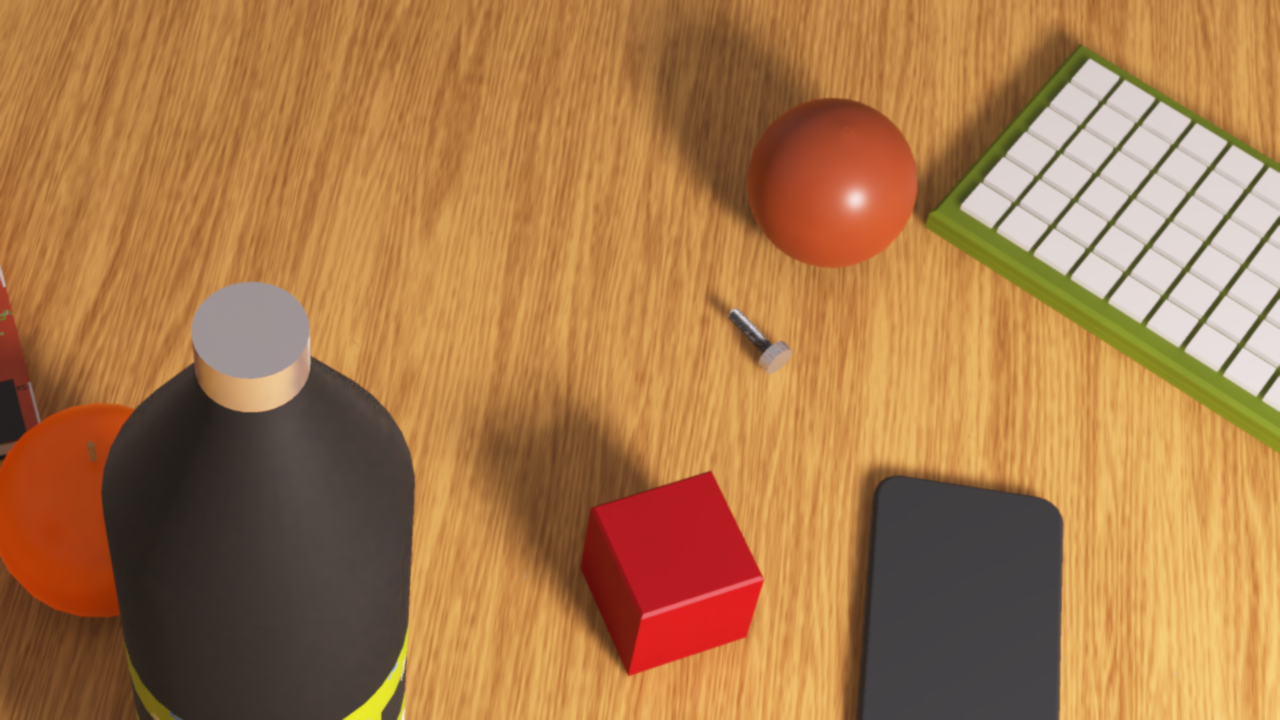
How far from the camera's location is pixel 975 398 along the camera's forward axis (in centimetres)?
99.9

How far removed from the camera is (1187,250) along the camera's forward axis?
1.03 metres

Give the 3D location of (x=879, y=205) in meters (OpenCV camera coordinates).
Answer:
(0.099, -0.064, 0.979)

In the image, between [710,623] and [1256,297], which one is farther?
[1256,297]

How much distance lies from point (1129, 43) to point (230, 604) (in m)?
0.62

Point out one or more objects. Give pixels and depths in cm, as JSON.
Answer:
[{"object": "bolt", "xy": [768, 351], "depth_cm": 98.5}, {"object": "bottle", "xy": [261, 529], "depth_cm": 63.7}]

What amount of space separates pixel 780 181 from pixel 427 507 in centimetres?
19.8

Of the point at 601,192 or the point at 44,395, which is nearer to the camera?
the point at 44,395

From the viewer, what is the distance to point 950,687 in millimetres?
914

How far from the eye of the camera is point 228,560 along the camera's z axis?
64.1 centimetres

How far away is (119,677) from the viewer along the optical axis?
89.0cm

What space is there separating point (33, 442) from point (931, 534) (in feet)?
1.15

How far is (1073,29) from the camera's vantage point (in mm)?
1121

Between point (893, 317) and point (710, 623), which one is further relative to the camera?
point (893, 317)

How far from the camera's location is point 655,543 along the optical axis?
2.912ft

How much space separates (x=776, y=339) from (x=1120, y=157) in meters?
0.18

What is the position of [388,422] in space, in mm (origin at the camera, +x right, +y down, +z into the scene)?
(-72, 18, 681)

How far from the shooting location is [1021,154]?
3.455ft
